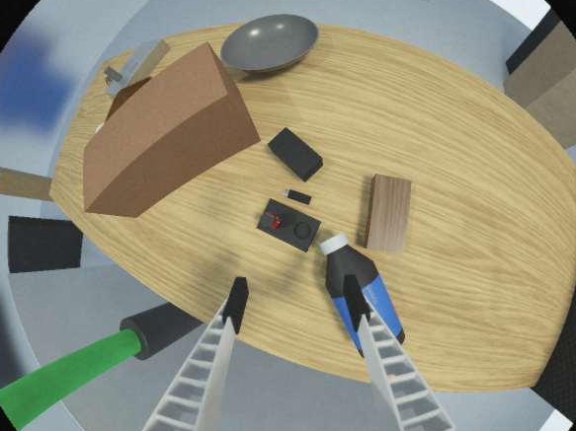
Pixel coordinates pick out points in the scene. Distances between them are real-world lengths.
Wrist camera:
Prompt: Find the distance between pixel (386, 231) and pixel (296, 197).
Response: 11.3 centimeters

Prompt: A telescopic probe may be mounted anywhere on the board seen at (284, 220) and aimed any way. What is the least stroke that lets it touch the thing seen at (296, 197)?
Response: 1.0 centimeters

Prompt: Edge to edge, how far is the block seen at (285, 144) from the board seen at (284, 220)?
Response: 3.6 centimeters

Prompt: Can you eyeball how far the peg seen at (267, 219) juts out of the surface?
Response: 3.5 centimeters

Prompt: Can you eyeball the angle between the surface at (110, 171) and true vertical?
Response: 90°

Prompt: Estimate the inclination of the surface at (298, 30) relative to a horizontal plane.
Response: 43°

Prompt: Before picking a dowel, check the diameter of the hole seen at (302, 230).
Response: 2.0 centimeters

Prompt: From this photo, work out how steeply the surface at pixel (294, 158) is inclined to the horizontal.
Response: 0°

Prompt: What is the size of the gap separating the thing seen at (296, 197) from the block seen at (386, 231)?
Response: 7.2 centimeters

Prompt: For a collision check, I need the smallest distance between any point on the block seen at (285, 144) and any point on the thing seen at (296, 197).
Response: 1.5 centimeters

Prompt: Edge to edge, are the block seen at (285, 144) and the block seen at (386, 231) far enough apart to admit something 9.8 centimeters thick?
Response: No

